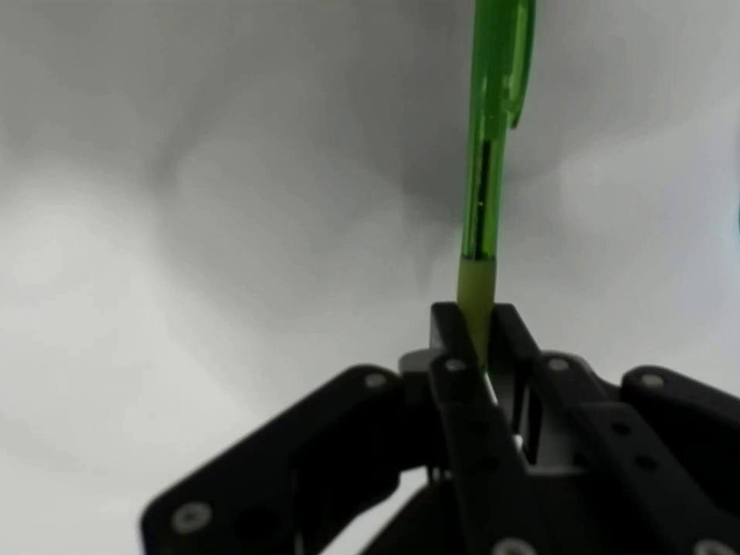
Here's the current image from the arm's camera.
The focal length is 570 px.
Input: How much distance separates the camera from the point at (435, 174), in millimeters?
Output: Approximately 218 mm
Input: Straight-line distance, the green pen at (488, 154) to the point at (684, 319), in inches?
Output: Approximately 6.5 in
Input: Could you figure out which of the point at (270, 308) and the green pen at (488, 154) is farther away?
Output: The point at (270, 308)
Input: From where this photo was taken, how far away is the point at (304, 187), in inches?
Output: Approximately 8.4 in
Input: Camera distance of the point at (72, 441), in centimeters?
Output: Approximately 22.0 cm
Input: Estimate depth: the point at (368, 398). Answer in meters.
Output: Approximately 0.113 m
